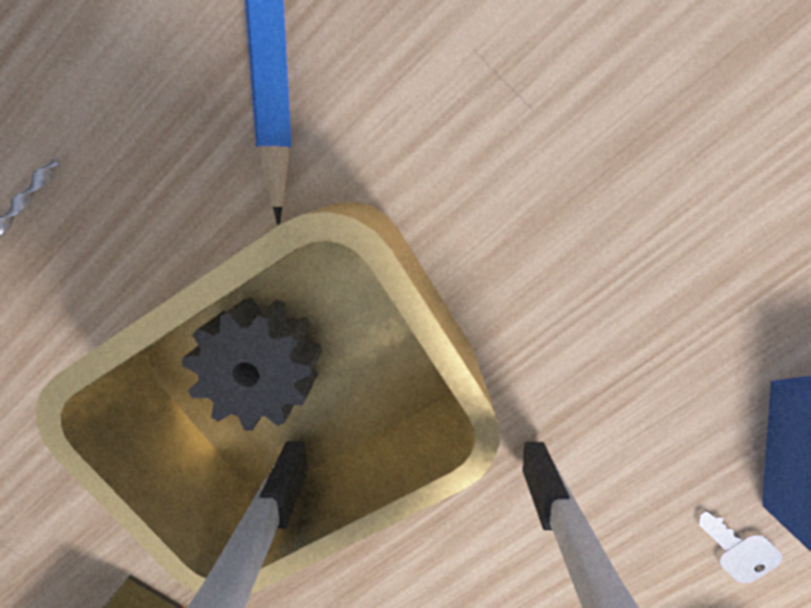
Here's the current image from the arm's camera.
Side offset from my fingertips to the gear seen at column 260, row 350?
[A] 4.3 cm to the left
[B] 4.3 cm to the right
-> [A]
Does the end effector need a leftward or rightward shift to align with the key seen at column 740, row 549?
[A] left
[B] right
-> [B]
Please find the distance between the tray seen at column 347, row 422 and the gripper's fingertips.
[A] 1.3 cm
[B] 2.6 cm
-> [B]
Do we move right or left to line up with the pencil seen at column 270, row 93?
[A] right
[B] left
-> [B]
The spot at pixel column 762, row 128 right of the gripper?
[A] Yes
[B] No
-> [A]
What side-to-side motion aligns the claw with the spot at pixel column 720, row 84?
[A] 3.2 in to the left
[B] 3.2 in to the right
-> [B]
